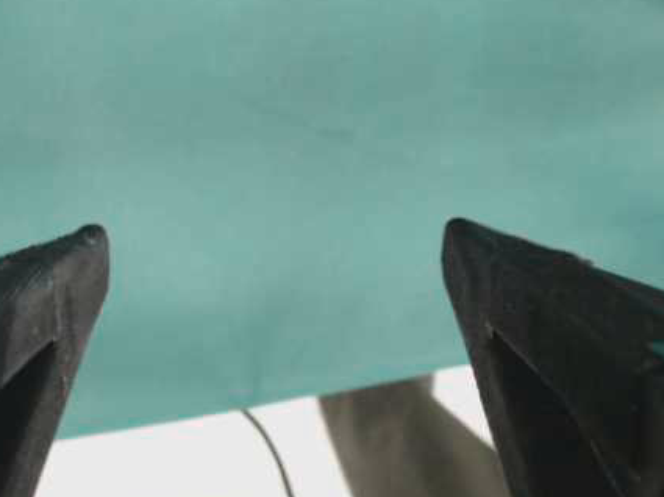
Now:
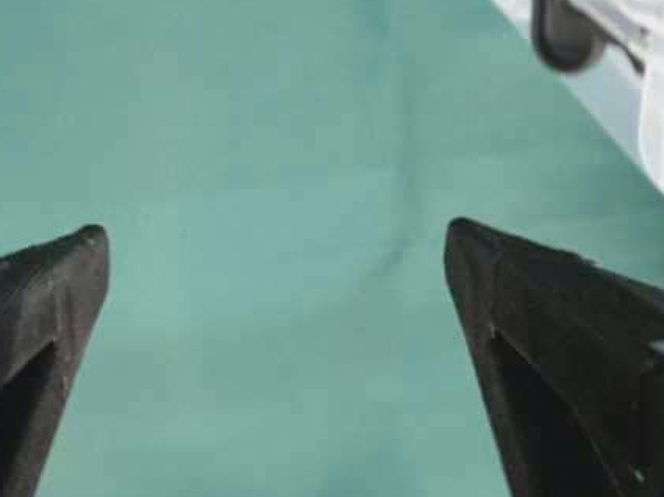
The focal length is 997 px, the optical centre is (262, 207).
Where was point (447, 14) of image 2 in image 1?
out of view
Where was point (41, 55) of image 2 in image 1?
out of view
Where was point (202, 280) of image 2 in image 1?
out of view
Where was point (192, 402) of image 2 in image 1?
[102, 130]
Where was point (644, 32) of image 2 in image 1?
out of view
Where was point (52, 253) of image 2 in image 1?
on the gripper
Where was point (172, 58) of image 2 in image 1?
out of view
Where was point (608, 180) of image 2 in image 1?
out of view
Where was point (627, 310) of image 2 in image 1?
on the gripper
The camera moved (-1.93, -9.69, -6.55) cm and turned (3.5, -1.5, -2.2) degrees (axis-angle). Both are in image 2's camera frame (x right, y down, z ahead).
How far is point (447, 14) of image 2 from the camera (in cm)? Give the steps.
Same point in image 1: out of view, so can't triangulate
Depth ≈ 37.6 cm
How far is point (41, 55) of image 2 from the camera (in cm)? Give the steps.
Same point in image 1: out of view, so can't triangulate
Depth ≈ 36.4 cm
